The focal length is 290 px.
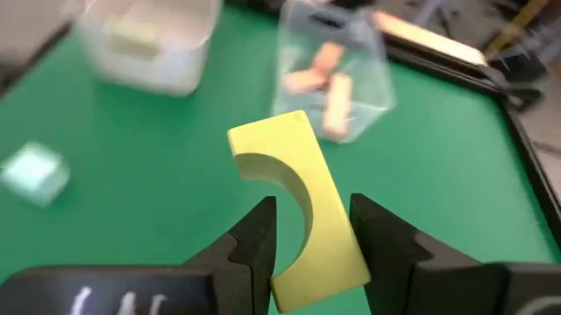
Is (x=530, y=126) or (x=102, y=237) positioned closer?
(x=102, y=237)

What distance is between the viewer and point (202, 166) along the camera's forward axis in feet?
1.021

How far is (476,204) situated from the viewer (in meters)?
0.395

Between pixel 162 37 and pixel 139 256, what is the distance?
0.212m

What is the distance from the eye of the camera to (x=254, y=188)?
315mm

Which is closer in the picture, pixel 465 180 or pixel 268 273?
pixel 268 273

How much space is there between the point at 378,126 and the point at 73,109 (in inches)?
15.40

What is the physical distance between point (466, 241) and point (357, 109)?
8.67 inches

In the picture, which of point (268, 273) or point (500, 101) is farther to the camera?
point (500, 101)

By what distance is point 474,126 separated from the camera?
49.7 centimetres

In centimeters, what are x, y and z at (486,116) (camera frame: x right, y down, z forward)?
(38.2, -7.9, 52.2)

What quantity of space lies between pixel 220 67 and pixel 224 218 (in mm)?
223

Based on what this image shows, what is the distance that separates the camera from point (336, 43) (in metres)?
0.470

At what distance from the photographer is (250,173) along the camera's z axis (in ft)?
0.368

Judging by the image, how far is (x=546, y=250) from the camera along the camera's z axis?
1.261ft

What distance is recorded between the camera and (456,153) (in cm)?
44.2

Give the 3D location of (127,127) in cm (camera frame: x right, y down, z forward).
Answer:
(-17.1, -3.5, 31.1)

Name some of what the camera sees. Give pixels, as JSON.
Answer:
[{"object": "clear tray", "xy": [333, 65]}, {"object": "yellow arch block", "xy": [304, 205]}]
